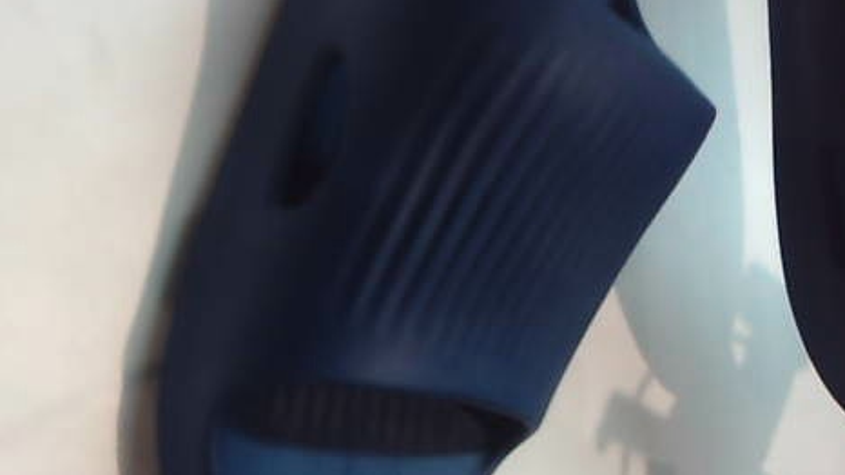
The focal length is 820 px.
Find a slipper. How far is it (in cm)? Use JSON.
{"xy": [465, 135], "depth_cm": 17.1}
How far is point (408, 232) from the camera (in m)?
0.17
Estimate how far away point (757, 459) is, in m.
0.39
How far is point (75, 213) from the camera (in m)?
0.18
